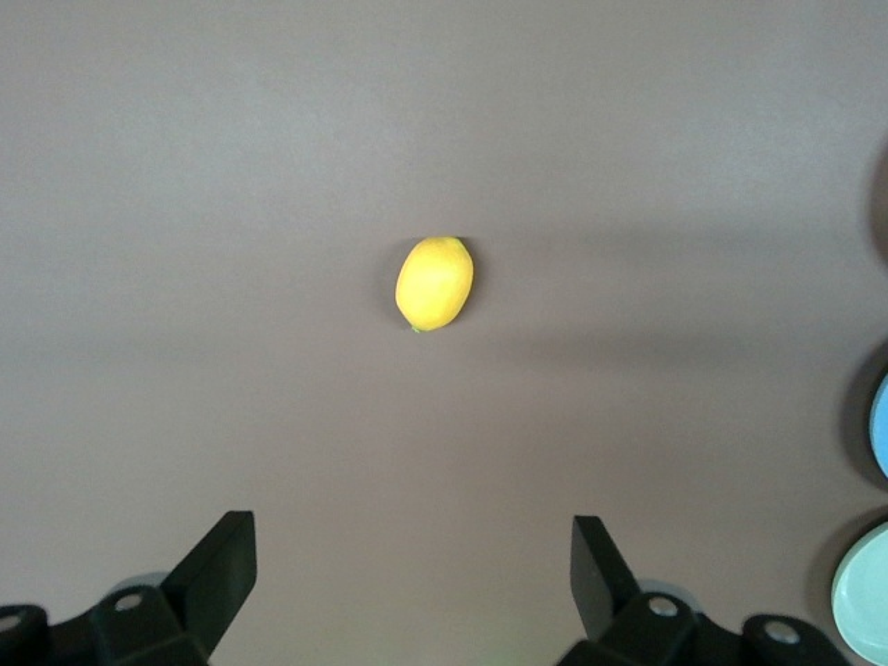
Query: Grasp planning: width of the dimpled lemon? Give it in cm.
Result: 6.2 cm.
